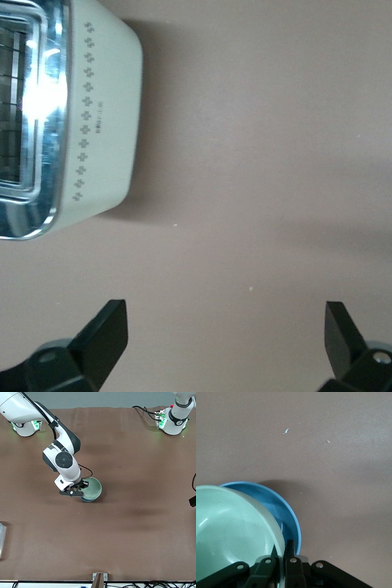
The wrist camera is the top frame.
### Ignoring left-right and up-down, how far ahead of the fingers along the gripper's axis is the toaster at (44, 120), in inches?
5.2

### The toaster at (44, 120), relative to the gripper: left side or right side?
left

